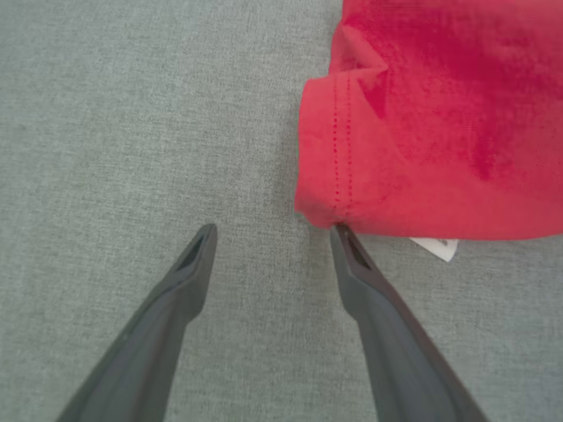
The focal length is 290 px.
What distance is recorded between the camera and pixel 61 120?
12.8cm

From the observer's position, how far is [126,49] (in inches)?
5.57

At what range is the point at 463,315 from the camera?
4.58 inches

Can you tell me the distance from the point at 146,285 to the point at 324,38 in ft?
0.486

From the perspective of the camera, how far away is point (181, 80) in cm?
13.6

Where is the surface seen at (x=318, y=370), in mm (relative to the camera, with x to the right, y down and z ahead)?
(14, 61, 110)

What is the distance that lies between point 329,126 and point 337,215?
0.102ft

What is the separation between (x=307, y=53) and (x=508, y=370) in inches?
6.52

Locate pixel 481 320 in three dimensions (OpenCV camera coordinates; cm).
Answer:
(8.0, 4.4, 11.6)

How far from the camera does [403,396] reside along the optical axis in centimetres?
5.8

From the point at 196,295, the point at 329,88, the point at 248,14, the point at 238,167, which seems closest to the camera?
the point at 196,295

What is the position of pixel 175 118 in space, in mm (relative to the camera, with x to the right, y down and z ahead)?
(-50, -43, 130)

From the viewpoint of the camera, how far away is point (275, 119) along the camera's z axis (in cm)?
13.2

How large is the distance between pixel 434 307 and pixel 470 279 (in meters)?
0.020

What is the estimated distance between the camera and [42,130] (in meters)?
0.126

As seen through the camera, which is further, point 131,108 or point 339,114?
point 131,108

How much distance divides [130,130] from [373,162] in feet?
0.351

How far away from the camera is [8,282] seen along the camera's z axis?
0.356 feet

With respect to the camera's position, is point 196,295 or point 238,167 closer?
point 196,295

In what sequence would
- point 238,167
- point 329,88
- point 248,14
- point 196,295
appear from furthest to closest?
point 248,14, point 238,167, point 329,88, point 196,295

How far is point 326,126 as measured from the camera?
100 millimetres

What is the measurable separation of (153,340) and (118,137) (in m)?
0.100

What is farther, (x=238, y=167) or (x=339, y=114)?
(x=238, y=167)
